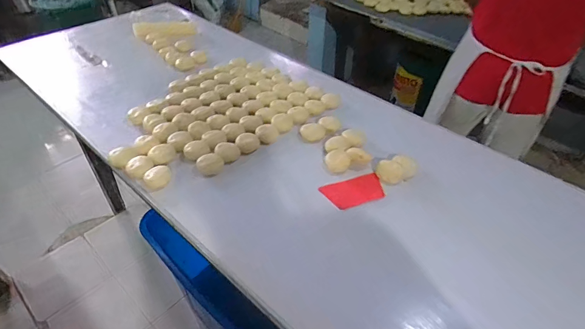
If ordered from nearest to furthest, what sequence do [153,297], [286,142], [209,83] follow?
[286,142], [209,83], [153,297]

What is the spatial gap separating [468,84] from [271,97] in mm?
721

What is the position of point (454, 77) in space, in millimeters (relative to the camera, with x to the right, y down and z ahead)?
(622, -333, 1344)

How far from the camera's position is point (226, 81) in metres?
1.225

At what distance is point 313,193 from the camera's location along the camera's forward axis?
2.925 ft

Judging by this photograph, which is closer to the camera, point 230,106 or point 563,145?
point 230,106

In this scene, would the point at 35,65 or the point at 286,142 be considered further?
the point at 35,65

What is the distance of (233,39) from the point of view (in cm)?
154.9

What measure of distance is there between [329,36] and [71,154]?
72.02 inches

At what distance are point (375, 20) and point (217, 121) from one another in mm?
1135

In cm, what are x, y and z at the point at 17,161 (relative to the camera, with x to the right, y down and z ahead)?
(-170.3, -2.1, 217.1)

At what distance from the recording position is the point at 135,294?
4.824ft

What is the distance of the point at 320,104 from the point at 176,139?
481 millimetres

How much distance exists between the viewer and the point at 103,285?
149.1 cm

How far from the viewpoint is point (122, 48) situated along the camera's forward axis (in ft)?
4.778

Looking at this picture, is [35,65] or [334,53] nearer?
[35,65]

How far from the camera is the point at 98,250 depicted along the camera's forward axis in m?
1.624

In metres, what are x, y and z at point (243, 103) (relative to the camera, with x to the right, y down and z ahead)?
(-0.160, -0.197, 1.133)

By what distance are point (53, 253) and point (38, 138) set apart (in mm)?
1084

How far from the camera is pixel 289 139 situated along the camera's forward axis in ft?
3.381

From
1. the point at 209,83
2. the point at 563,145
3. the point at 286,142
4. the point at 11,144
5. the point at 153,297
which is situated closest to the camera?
the point at 286,142

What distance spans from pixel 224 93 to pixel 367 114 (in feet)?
1.728

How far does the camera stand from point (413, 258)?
766 millimetres
